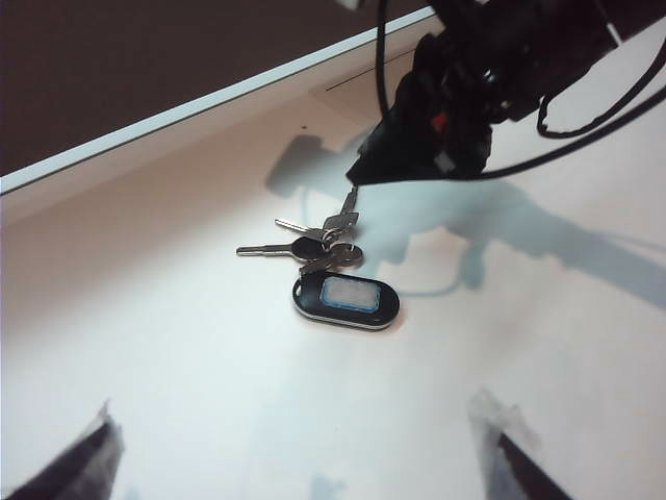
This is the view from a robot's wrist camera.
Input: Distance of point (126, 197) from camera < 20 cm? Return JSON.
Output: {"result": false}
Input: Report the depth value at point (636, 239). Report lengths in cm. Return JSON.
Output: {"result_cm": 37.3}
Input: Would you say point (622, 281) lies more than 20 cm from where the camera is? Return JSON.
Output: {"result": true}
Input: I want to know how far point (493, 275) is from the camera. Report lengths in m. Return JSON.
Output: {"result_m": 0.339}
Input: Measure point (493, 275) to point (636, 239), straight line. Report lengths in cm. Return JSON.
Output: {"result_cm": 13.0}
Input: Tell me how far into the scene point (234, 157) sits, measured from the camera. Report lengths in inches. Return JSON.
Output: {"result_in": 15.9}
